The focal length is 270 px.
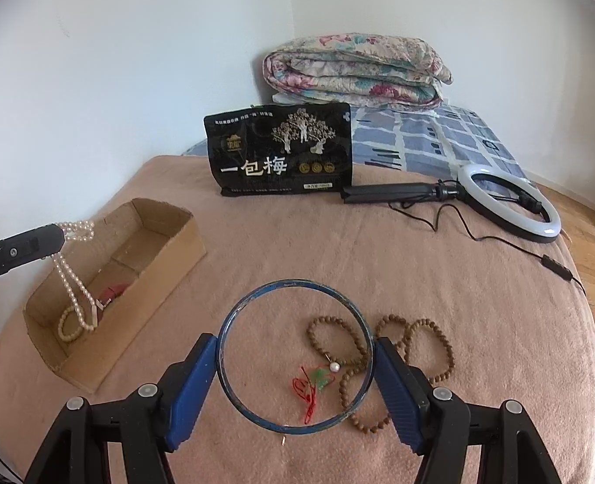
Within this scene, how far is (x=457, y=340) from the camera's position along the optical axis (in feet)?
0.754

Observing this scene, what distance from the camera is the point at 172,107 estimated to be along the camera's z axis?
645 mm

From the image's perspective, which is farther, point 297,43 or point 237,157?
point 297,43

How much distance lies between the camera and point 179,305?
0.957 feet

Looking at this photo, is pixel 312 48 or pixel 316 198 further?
pixel 312 48

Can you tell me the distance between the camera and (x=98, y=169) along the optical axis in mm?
479

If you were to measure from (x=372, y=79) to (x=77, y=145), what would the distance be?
3.258 ft

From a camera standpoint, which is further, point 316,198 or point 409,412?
point 316,198

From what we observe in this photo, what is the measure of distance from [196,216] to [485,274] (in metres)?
0.445

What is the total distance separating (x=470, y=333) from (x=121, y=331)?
1.240 ft

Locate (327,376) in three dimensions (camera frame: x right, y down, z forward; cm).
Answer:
(2.8, 12.0, 21.9)

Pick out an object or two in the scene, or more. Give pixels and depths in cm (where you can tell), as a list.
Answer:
- ring light [508, 203]
- pink blanket [420, 269]: 30.8 cm
- loose pearl [334, 367]: 22.2 cm
- necklace [67, 272]
- cardboard box [167, 264]: 28.5 cm
- blue bangle [229, 325]

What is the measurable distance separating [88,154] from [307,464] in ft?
2.198

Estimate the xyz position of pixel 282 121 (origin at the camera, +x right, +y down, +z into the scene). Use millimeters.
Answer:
(-23, -188, 387)

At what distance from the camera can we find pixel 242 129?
40.0cm

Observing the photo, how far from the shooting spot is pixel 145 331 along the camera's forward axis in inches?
10.43

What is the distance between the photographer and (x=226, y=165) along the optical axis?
428mm

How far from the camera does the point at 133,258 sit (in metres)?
0.350
